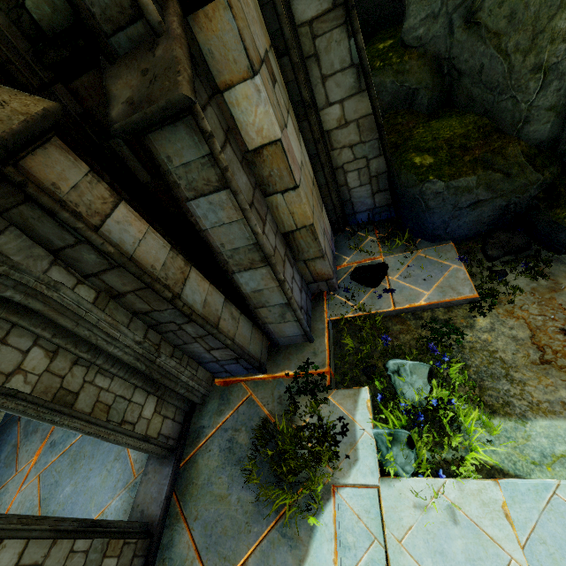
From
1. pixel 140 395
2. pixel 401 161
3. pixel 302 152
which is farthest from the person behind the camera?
pixel 401 161

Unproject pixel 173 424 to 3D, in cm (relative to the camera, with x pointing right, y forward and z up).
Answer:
(-160, 415, -208)

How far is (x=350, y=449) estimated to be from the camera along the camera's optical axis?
11.2 ft

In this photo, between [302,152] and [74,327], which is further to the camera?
[302,152]

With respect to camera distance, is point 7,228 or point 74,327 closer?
point 7,228

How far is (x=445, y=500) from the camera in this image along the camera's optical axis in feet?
9.32

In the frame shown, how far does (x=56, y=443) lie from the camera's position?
5.19 m

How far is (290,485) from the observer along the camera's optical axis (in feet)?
11.2

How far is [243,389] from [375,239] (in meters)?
3.68

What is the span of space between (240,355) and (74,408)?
193 centimetres

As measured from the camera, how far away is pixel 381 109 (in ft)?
19.2

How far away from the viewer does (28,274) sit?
255 centimetres

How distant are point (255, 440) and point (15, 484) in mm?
4613

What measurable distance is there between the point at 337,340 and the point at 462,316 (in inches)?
73.4

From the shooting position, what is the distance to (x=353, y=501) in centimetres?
314

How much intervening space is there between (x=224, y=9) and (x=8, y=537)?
4.70 m

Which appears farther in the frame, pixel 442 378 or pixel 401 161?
pixel 401 161

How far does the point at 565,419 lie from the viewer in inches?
120

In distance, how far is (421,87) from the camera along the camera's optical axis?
519 cm

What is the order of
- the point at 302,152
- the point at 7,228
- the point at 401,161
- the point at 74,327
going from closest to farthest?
the point at 7,228 < the point at 74,327 < the point at 302,152 < the point at 401,161

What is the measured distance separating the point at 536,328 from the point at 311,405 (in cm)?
313

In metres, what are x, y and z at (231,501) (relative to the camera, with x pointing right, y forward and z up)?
(-0.65, 3.54, -2.74)

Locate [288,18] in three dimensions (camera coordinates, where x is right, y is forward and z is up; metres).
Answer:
(0.07, 3.64, 3.41)
